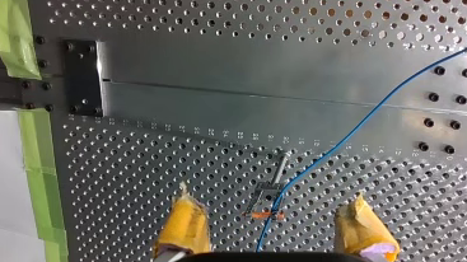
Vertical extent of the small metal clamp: 140 mm
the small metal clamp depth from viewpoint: 385 mm
